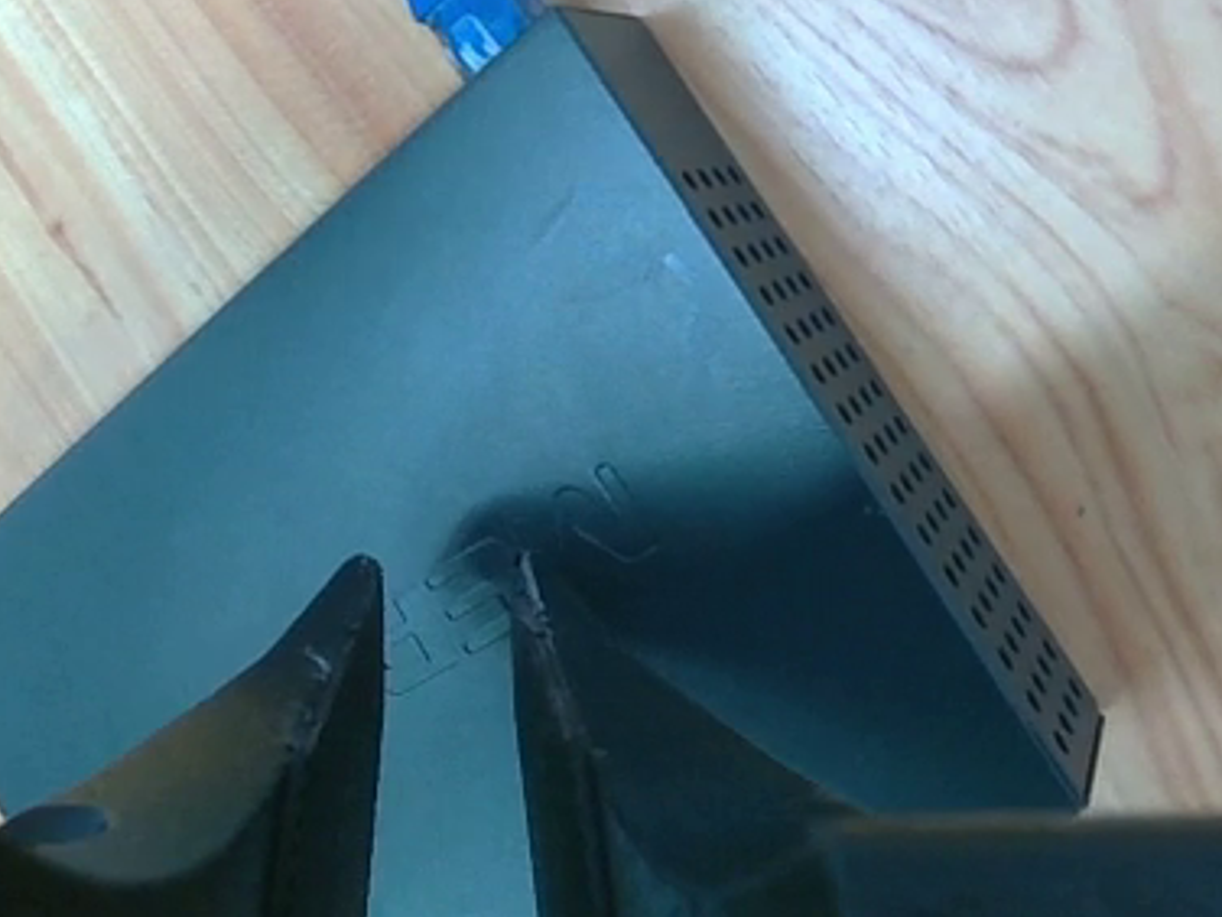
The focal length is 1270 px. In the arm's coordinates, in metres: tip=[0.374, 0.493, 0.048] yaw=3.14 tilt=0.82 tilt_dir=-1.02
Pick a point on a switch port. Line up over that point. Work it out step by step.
Switch port: at (502, 56)
Spot straight below the gripper: (471, 570)
Gap right in the picture: about 0.005 m
Gap up in the picture: about 0.060 m
Picture right, in the arm's axes = (cos(yaw), sin(yaw)) = (cos(3.14), sin(3.14)) = (-1.000, 0.002)
Picture up, in the arm's axes = (-sin(yaw), cos(yaw)) = (-0.002, -1.000)
Move = gap right * picture right + gap up * picture up = 0.005 * (-1.000, 0.002) + 0.060 * (-0.002, -1.000) = (-0.005, -0.060) m
New position = tip + move = (0.374, 0.493) + (-0.005, -0.060) = (0.369, 0.433) m
Length of the move = sqrt((-0.005)^2 + (-0.060)^2) = 0.060 m
Lined up before moving (within 0.02 m)? 0.060 >= 0.02, so no
